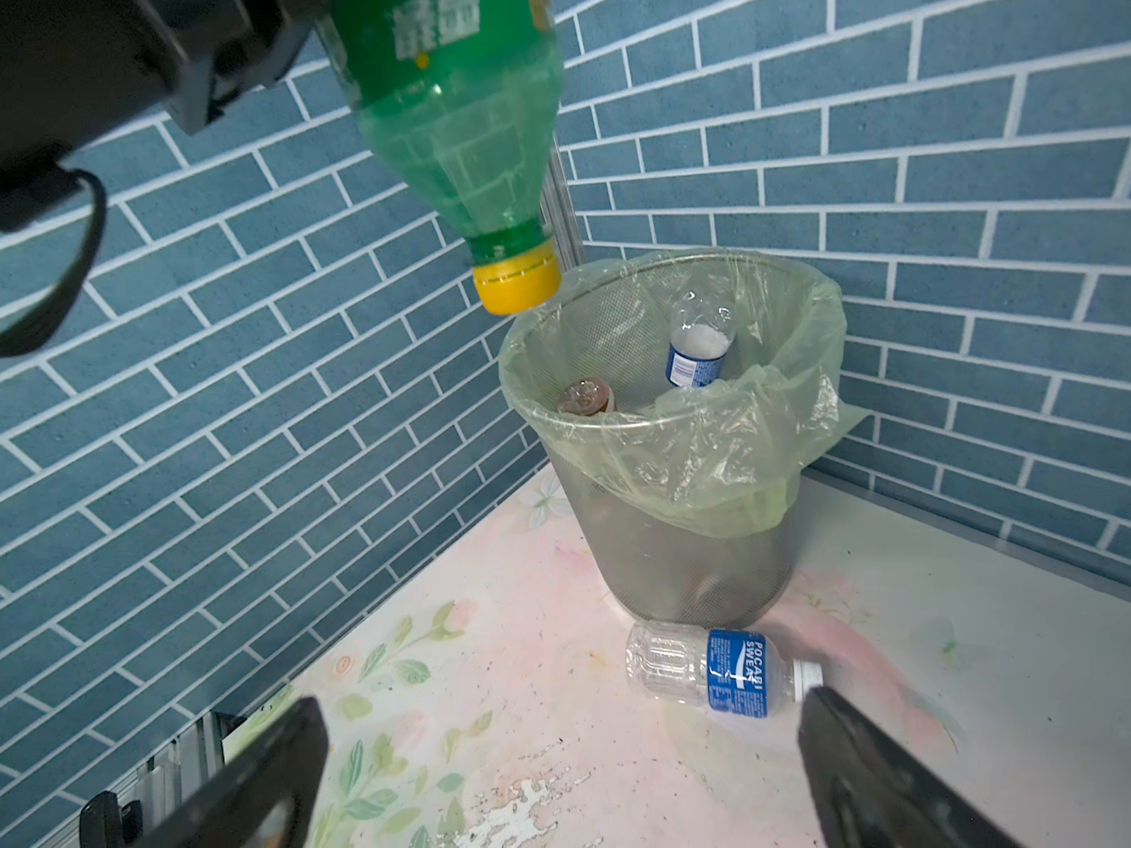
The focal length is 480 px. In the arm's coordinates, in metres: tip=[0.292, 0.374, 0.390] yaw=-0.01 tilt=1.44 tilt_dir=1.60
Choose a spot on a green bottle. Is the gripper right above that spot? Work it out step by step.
Green bottle: pixel (455, 122)
Spot straight below the gripper: below the picture
Offset right in the picture ≈ 0.001 m
Offset up in the picture ≈ 0.101 m
Picture right, in the arm's axes = (cos(yaw), sin(yaw)) = (cos(-0.01), sin(-0.01)) = (1.000, -0.010)
Picture up, in the arm's axes = (-sin(yaw), cos(yaw)) = (0.010, 1.000)
Move = offset right × picture right + offset up × picture up = 0.001 × (1.000, -0.010) + 0.101 × (0.010, 1.000) = (0.002, 0.101) m
Target = tip + move = (0.292, 0.374) + (0.002, 0.101) = (0.294, 0.475) m
Length of the move = √(0.002² + 0.101²) = 0.101 m
Lined up (within 0.02 m)? 0.101 ≥ 0.02, so no
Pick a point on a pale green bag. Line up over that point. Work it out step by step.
Pale green bag: pixel (714, 452)
Spot straight below the gripper: below the picture
Offset right in the picture ≈ 0.074 m
Offset up in the picture ≈ 0.192 m
Picture right, in the arm's axes = (cos(yaw), sin(yaw)) = (cos(-0.01), sin(-0.01)) = (1.000, -0.010)
Picture up, in the arm's axes = (-sin(yaw), cos(yaw)) = (0.010, 1.000)
Move = offset right × picture right + offset up × picture up = 0.074 × (1.000, -0.010) + 0.192 × (0.010, 1.000) = (0.076, 0.191) m
Target = tip + move = (0.292, 0.374) + (0.076, 0.191) = (0.368, 0.565) m
Length of the move = √(0.076² + 0.191²) = 0.206 m
Lined up before the move (within 0.02 m)? 0.206 ≥ 0.02, so no
